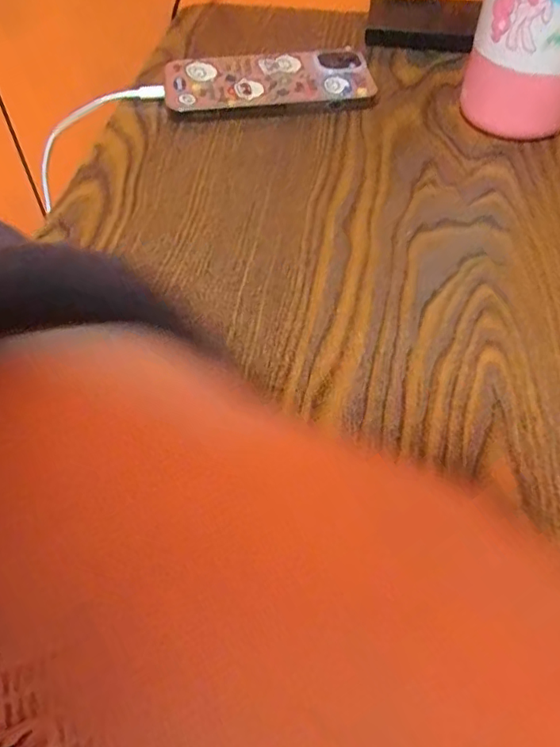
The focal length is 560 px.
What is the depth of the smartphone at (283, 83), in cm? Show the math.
Edges: (163, 90), (371, 74)
Physical size across the line of sight ≈ 14.5 cm
Size in the image = √((371 - 163)² + (90 - 74)²) = 209 px
Depth = focal length · physical size / size in the image = 560 · 14.5 / 209 = 38.9 cm
